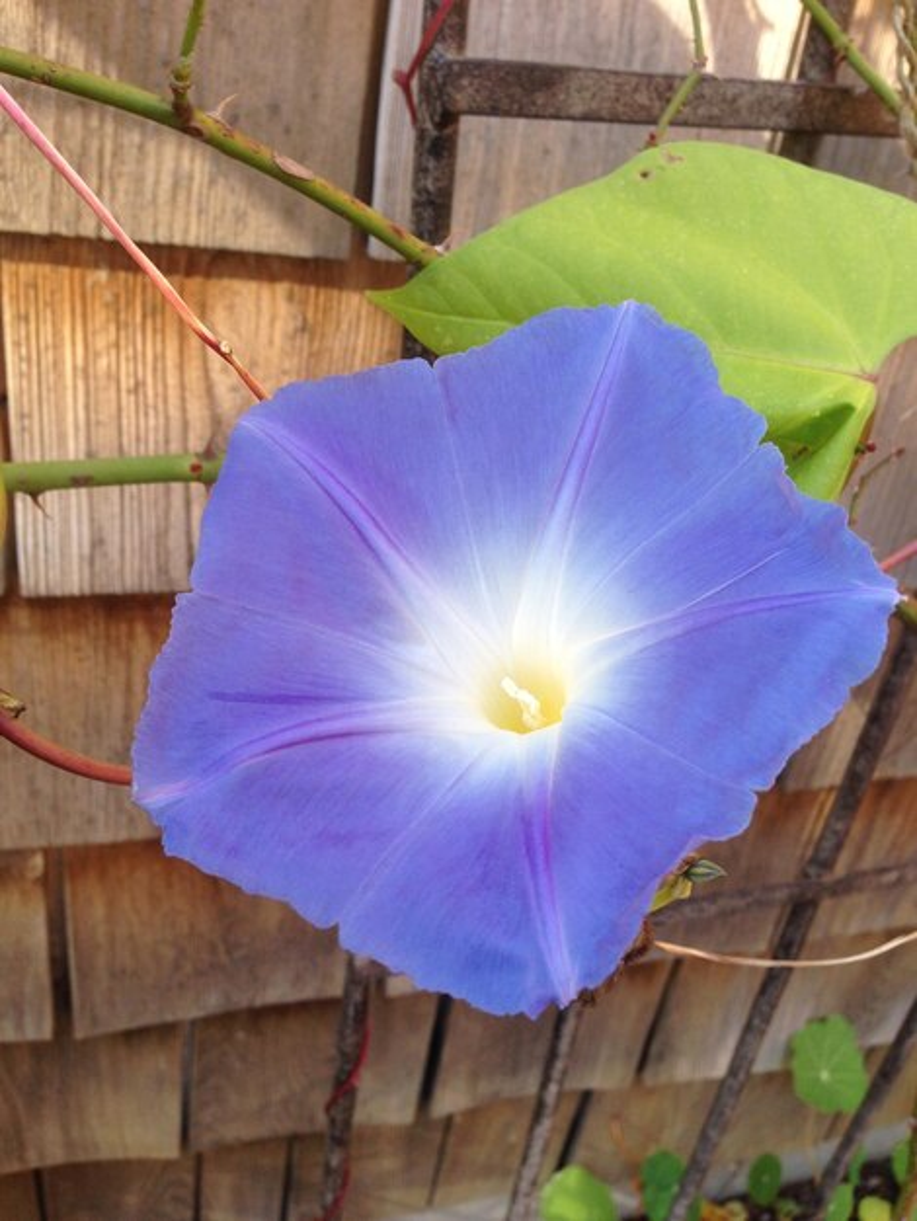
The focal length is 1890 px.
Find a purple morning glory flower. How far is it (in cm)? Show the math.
Pixel: (498, 650)
Edge pixels: (182, 855), (779, 463)
Apparent size = sqrt((779 - 182)^2 + (855 - 463)^2) = 714 px
Physical size: about 8.5 cm
Distance from the camera = focal length * physical size / apparent size = 1890 * 8.5 / 714 = 22.5 cm
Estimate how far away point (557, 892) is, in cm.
21.5
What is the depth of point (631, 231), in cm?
25.1
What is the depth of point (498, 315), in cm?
25.2
